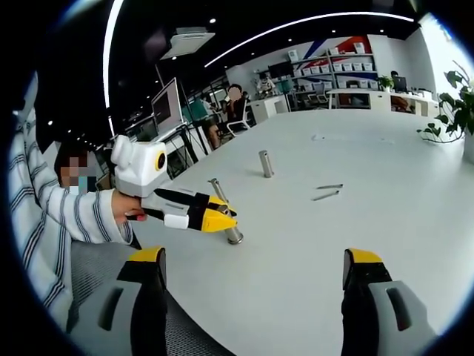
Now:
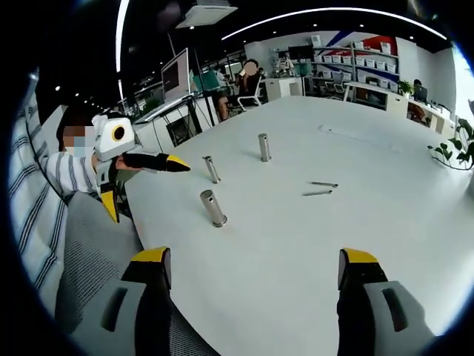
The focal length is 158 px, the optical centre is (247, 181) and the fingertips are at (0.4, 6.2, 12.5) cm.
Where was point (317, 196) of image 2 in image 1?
[325, 199]
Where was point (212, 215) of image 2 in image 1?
[227, 233]
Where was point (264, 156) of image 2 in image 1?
[267, 173]
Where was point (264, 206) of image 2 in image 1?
[276, 218]
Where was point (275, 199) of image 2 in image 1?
[286, 210]
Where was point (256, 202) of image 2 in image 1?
[268, 216]
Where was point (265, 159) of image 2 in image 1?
[268, 175]
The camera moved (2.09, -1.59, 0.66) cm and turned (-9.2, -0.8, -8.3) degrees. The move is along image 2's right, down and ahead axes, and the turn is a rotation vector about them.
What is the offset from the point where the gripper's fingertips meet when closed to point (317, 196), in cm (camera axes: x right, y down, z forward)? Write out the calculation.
Match in image 1: (325, 199)
Lens distortion: too large to triangulate
Estimated depth ≈ 25.3 cm
Right of the camera ≈ 12.2 cm
Down from the camera ≈ 2.5 cm
From the fingertips = (right, down, depth) - fingertips = (12.2, 2.5, 25.3) - (0.4, 6.2, 12.5) = (11.8, -3.7, 12.8) cm
Would closing now pinch that exact spot? no
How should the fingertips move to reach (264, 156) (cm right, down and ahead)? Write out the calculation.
Match in image 1: (267, 173)
Lens distortion: small
Corrected for the turn = (267, 173) rotated by (9.2, 0.8, 8.3) degrees = (272, 150)
Disparity in x = 272 - 264 = 8 px, too small to triangulate
Estimated depth ≈ 35.9 cm
Right of the camera ≈ 4.1 cm
Down from the camera ≈ -5.7 cm
From the fingertips = (right, down, depth) - fingertips = (4.1, -5.7, 35.9) - (0.4, 6.2, 12.5) = (3.7, -11.9, 23.4) cm
Would closing now pinch that exact spot? no
